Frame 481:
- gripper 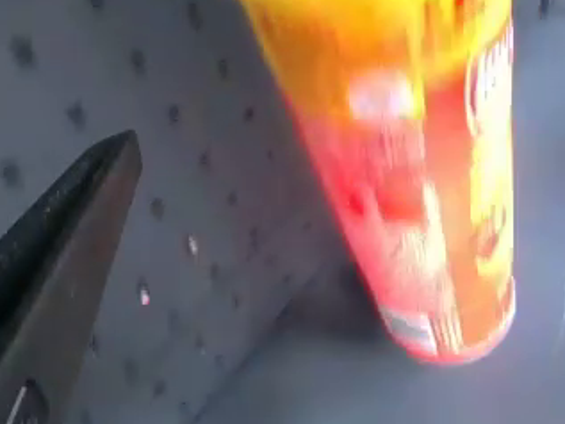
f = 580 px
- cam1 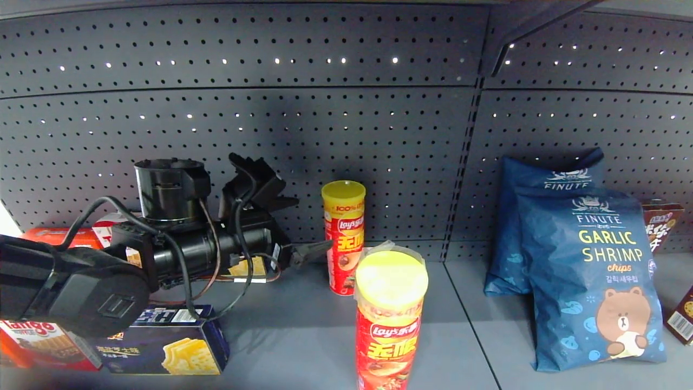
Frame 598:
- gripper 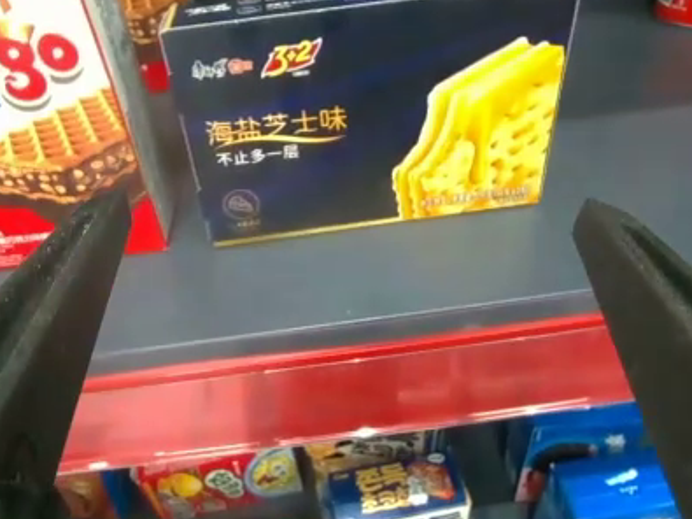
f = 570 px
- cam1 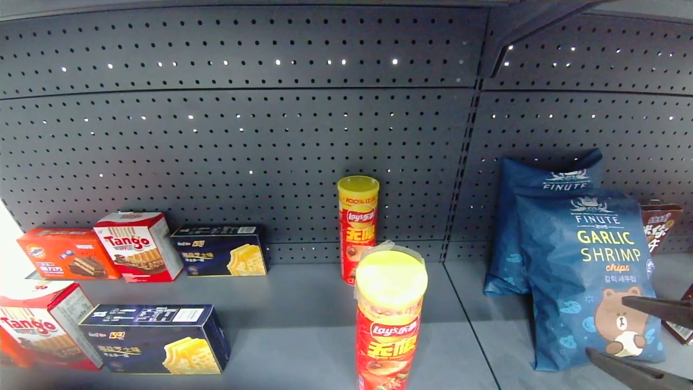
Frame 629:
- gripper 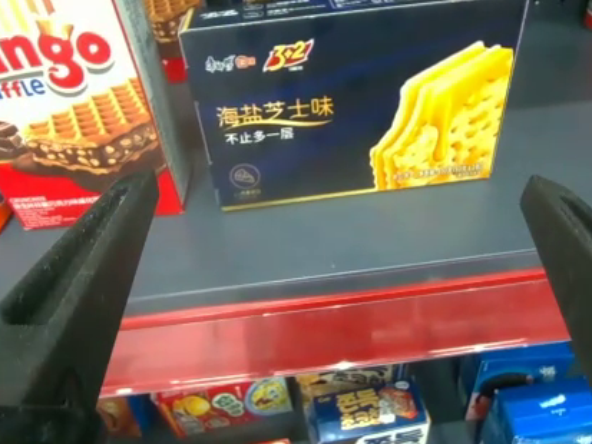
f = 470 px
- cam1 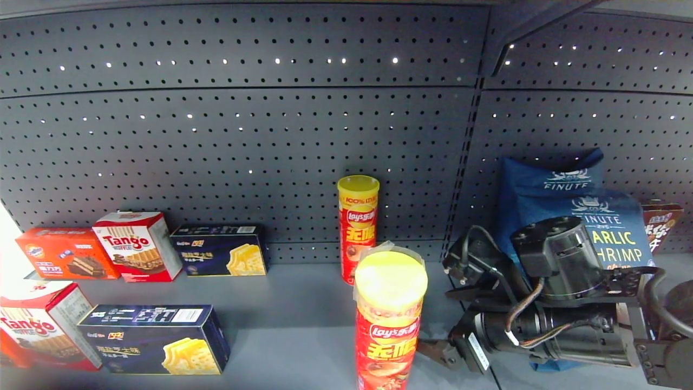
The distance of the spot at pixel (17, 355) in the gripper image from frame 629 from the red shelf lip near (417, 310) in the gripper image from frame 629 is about 17.2 cm.
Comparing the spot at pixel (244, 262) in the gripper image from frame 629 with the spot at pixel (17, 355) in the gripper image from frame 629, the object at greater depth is the spot at pixel (244, 262) in the gripper image from frame 629.
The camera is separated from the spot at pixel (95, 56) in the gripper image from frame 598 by 18.9 cm.
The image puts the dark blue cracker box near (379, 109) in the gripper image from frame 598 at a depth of 22.4 cm.
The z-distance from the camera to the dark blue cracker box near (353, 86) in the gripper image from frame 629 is 21.6 cm.
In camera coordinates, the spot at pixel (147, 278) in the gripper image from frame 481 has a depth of 21.7 cm.
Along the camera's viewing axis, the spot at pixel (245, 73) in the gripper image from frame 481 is 20.6 cm out.
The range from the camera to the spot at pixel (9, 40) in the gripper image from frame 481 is 14.7 cm.
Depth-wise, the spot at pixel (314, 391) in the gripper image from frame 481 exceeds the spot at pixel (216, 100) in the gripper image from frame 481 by 5.9 cm.
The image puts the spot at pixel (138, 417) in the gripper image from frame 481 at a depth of 24.6 cm.
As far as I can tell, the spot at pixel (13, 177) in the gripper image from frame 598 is 20.9 cm from the camera.
